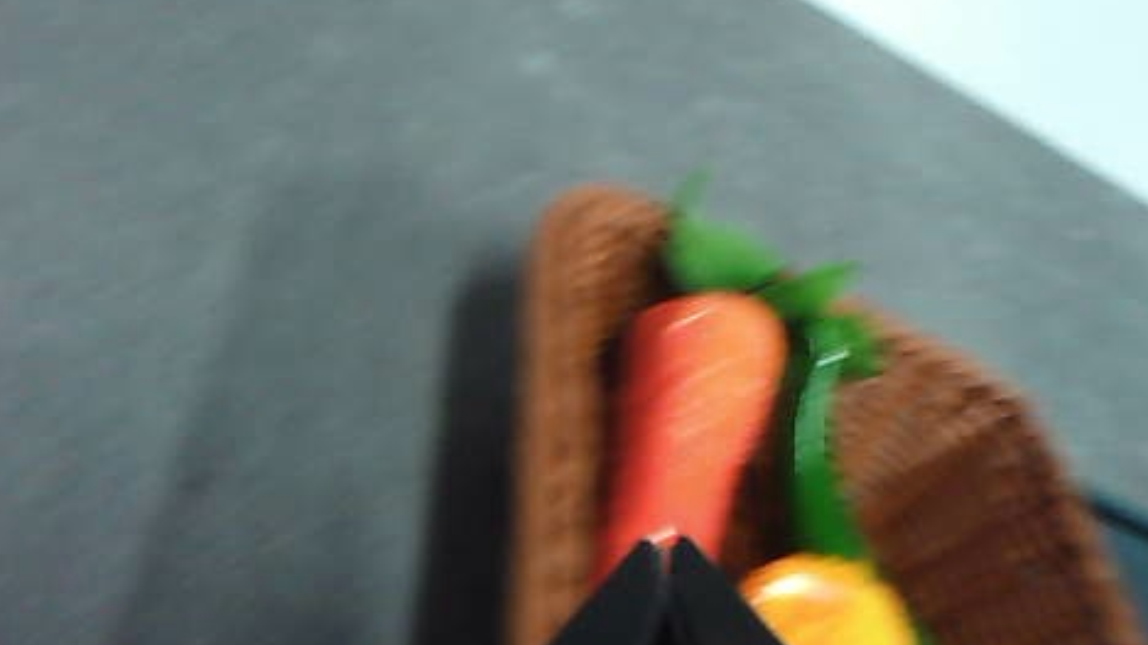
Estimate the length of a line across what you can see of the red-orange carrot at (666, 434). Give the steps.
Real size ≈ 3.8 cm
Edge pixels: (616, 429), (757, 445)
Apparent size = √((757 − 616)² + (445 − 429)²) = 142 px
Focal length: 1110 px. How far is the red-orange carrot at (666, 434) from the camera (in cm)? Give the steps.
Depth = focal length × real size ÷ apparent size = 1110 × 3.8 ÷ 142 = 29.7 cm
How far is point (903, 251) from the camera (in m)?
0.589
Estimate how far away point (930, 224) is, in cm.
63.8
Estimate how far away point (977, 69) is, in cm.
84.9
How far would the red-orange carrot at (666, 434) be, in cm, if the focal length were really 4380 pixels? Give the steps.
Depth = focal length × real size ÷ apparent size = 4380 × 3.8 ÷ 142 = 117.2 cm
